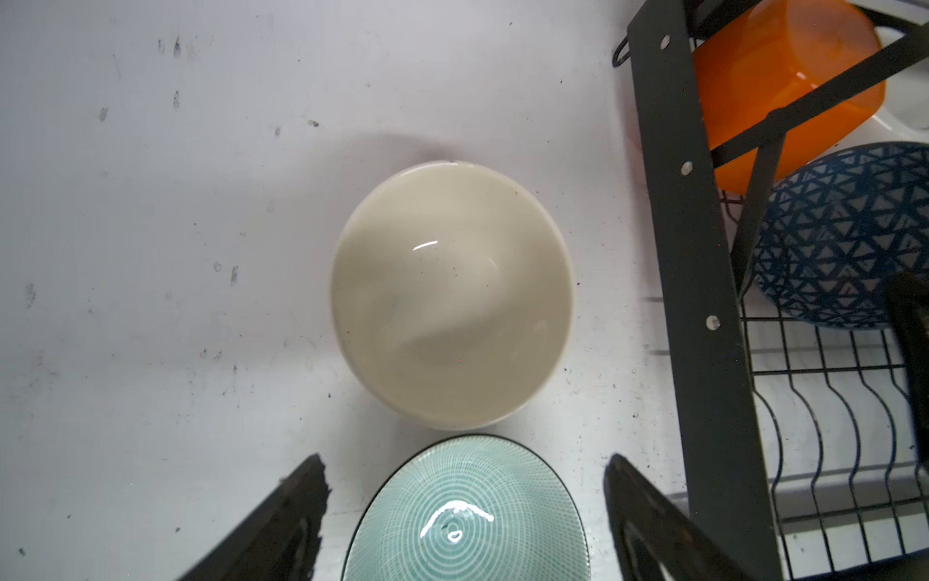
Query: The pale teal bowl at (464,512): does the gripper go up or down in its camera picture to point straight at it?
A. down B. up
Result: A
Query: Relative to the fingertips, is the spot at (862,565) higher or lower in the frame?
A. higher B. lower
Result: B
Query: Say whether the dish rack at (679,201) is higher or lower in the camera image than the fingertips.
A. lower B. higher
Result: B
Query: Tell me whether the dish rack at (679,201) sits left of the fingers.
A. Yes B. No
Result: B
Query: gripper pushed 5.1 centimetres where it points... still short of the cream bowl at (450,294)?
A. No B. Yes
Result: B
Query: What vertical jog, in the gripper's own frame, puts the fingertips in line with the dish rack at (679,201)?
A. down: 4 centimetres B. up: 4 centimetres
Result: B
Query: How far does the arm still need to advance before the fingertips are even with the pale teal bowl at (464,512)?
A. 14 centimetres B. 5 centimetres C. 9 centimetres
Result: B
